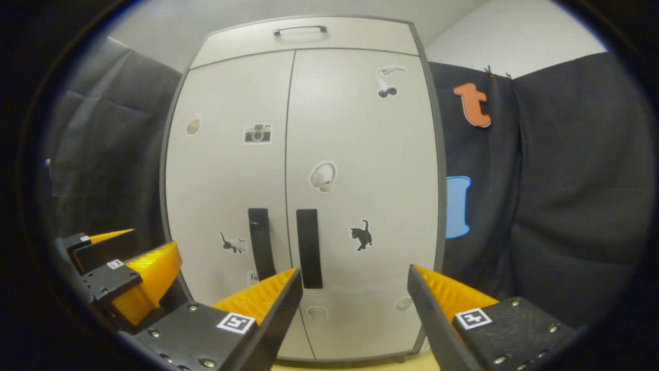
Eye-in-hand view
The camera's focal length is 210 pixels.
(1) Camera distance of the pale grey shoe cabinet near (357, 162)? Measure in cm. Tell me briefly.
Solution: Maybe 32.1 cm.
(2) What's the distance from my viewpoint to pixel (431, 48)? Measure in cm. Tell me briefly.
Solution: Estimated at 101.1 cm.
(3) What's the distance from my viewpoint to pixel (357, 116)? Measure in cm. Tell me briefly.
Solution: About 32.4 cm from the camera.
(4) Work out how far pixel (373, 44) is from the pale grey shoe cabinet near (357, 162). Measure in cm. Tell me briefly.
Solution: Best guess: 30.5 cm.
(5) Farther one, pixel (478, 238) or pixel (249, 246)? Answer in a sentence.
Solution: Pixel (478, 238), it's more distant.
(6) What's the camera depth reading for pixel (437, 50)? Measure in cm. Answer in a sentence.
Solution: Pixel (437, 50) sits about 97.3 cm away.
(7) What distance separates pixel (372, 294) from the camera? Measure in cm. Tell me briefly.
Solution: Around 32.1 cm.
